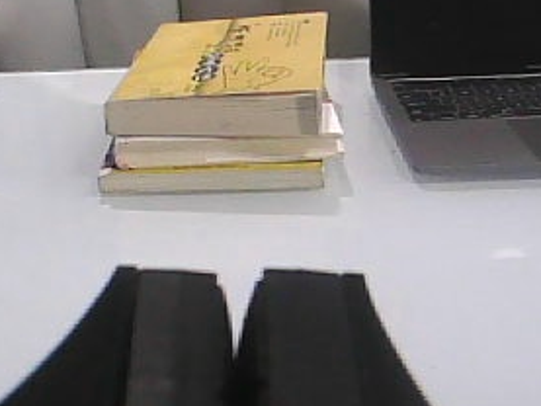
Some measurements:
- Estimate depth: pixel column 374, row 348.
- Approx. 0.102 m.
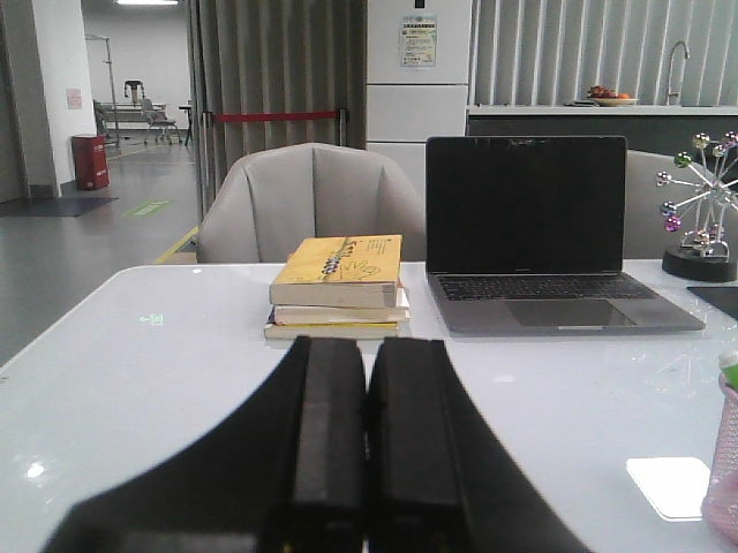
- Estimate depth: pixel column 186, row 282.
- Approx. 0.846 m.
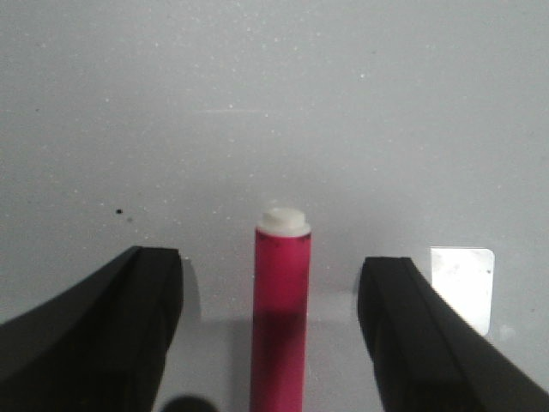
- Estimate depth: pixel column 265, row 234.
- Approx. 0.118 m.
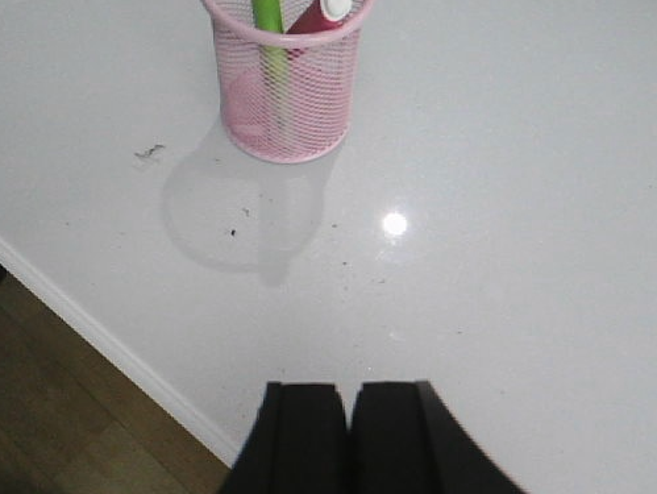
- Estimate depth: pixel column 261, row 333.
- Approx. 0.343 m.
